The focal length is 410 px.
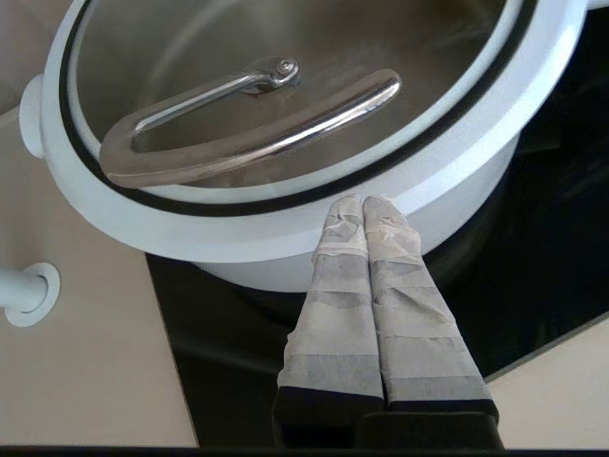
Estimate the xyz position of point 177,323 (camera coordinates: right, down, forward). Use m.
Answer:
(-0.098, 0.074, 0.325)

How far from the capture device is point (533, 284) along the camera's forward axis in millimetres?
262

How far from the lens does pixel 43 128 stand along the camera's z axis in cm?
26.5

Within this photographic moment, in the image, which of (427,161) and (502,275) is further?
(502,275)

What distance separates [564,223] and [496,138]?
0.460 ft

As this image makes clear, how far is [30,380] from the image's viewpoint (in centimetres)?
34.3

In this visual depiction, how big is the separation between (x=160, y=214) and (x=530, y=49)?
19.2 centimetres

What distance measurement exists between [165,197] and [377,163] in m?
0.110

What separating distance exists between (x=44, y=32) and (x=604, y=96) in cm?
52.7

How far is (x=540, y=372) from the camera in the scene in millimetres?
242

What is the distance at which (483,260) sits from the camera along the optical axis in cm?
27.8

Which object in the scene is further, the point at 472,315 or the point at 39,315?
the point at 39,315

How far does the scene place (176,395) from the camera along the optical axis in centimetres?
30.4

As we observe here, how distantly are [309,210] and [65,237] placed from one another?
1.003ft

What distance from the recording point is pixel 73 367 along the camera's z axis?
1.105 feet

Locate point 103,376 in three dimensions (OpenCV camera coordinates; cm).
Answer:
(-15.6, 11.5, 32.6)

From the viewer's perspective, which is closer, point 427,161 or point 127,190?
point 427,161

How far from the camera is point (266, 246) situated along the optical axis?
18.9 centimetres

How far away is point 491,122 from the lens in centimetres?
17.5

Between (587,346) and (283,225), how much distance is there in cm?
20.4

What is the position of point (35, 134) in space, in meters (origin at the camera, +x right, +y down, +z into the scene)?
(-0.190, -0.066, 0.301)

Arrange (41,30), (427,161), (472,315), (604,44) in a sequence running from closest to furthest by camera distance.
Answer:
1. (427,161)
2. (472,315)
3. (604,44)
4. (41,30)

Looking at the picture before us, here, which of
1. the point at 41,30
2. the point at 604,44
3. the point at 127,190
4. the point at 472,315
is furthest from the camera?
the point at 41,30
